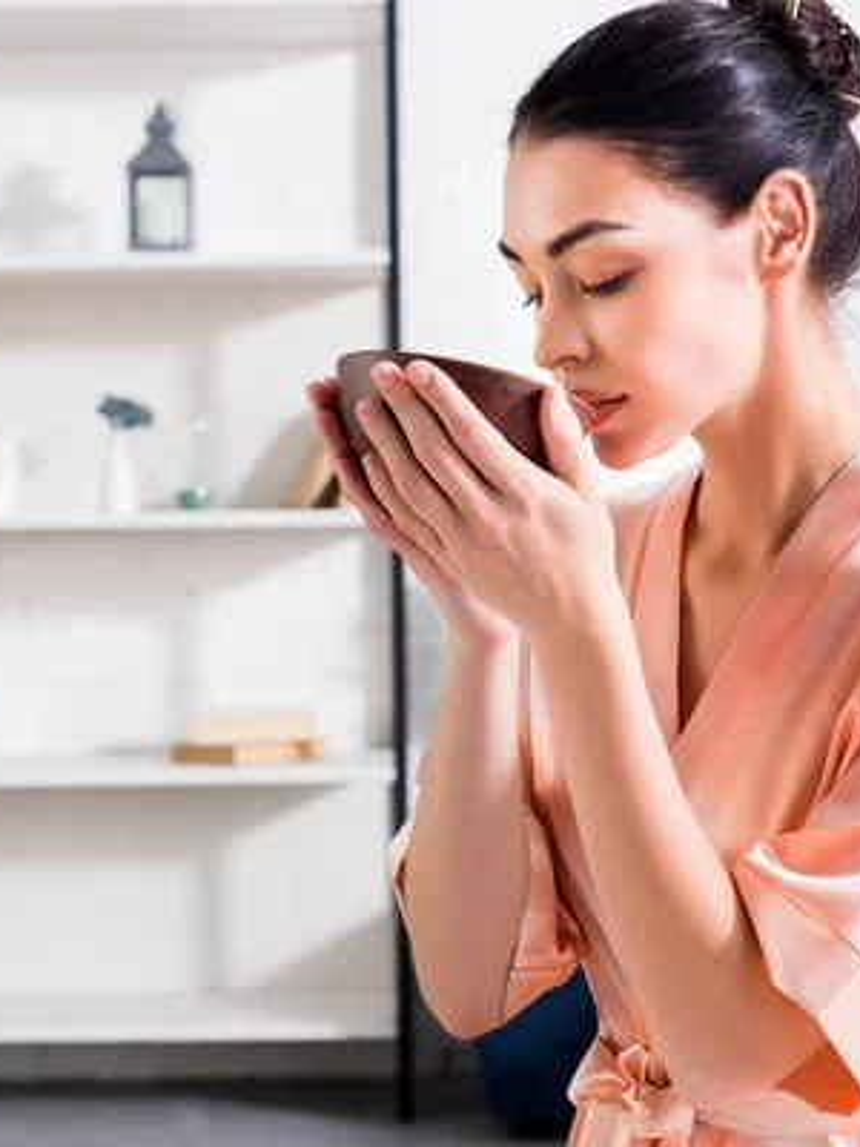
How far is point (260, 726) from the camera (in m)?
3.156
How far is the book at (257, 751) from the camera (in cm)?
314.1
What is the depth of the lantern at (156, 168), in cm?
319.9
